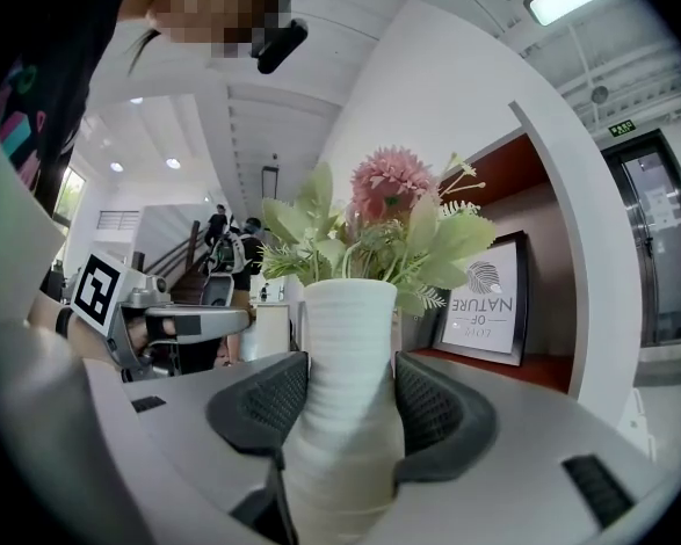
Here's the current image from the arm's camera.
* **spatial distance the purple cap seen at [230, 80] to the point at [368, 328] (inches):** Not in the image.
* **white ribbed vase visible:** YES.
